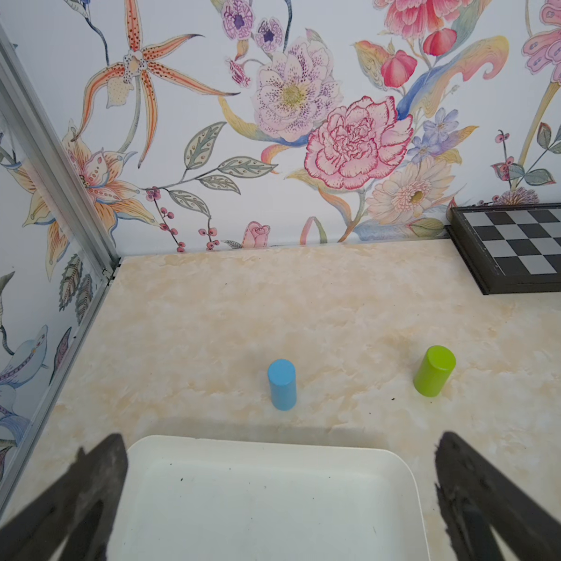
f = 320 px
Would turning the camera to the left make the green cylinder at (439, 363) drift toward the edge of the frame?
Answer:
yes
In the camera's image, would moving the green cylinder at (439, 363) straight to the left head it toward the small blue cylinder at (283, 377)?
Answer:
yes
